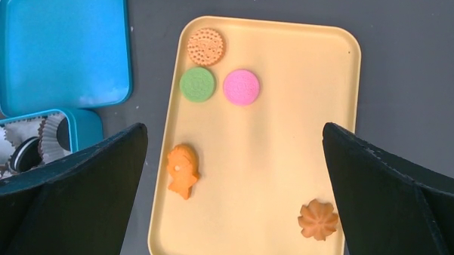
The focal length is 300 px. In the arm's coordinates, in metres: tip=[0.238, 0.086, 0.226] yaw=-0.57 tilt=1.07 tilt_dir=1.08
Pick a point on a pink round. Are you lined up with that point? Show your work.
Pink round: pixel (240, 83)
Spot straight below the gripper: (260, 139)
Offset right in the picture ≈ -0.024 m
Offset up in the picture ≈ 0.068 m
Picture right, in the arm's axes = (cos(yaw), sin(yaw)) = (cos(-0.57), sin(-0.57)) = (0.842, -0.540)
Picture up, in the arm's axes = (-sin(yaw), cos(yaw)) = (0.540, 0.842)
Move = offset right × picture right + offset up × picture up = -0.024 × (0.842, -0.540) + 0.068 × (0.540, 0.842) = (0.017, 0.070) m
Goal = tip + move = (0.238, 0.086) + (0.017, 0.070) = (0.255, 0.156) m
Distance to move = √(0.017² + 0.070²) = 0.072 m
Lined up (within 0.02 m)? 0.072 ≥ 0.02, so no
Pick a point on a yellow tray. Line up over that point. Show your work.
Yellow tray: pixel (262, 164)
Spot straight below the gripper: (260, 139)
Offset right in the picture ≈ 0.002 m
Offset up in the picture ≈ -0.029 m
Picture right, in the arm's axes = (cos(yaw), sin(yaw)) = (cos(-0.57), sin(-0.57)) = (0.842, -0.540)
Picture up, in the arm's axes = (-sin(yaw), cos(yaw)) = (0.540, 0.842)
Move = offset right × picture right + offset up × picture up = 0.002 × (0.842, -0.540) + (-0.029) × (0.540, 0.842) = (-0.014, -0.025) m
Goal = tip + move = (0.238, 0.086) + (-0.014, -0.025) = (0.224, 0.061) m
Distance to move = √((-0.014)² + (-0.025)²) = 0.029 m
Lined up to begin with (within 0.02 m)? 0.029 ≥ 0.02, so no
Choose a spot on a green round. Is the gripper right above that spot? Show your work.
Green round: pixel (197, 82)
Spot straight below the gripper: (260, 139)
Offset right in the picture ≈ -0.078 m
Offset up in the picture ≈ 0.069 m
Picture right, in the arm's axes = (cos(yaw), sin(yaw)) = (cos(-0.57), sin(-0.57)) = (0.842, -0.540)
Picture up, in the arm's axes = (-sin(yaw), cos(yaw)) = (0.540, 0.842)
Move = offset right × picture right + offset up × picture up = -0.078 × (0.842, -0.540) + 0.069 × (0.540, 0.842) = (-0.028, 0.100) m
Goal = tip + move = (0.238, 0.086) + (-0.028, 0.100) = (0.210, 0.186) m
Distance to move = √((-0.028)² + 0.100²) = 0.104 m
Lined up (within 0.02 m)? 0.104 ≥ 0.02, so no
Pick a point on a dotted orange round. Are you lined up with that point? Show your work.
Dotted orange round: pixel (205, 43)
Spot straight below the gripper: (260, 139)
Offset right in the picture ≈ -0.067 m
Offset up in the picture ≈ 0.117 m
Picture right, in the arm's axes = (cos(yaw), sin(yaw)) = (cos(-0.57), sin(-0.57)) = (0.842, -0.540)
Picture up, in the arm's axes = (-sin(yaw), cos(yaw)) = (0.540, 0.842)
Move = offset right × picture right + offset up × picture up = -0.067 × (0.842, -0.540) + 0.117 × (0.540, 0.842) = (0.007, 0.135) m
Goal = tip + move = (0.238, 0.086) + (0.007, 0.135) = (0.245, 0.221) m
Distance to move = √(0.007² + 0.135²) = 0.135 m
Lined up (within 0.02 m)? 0.135 ≥ 0.02, so no
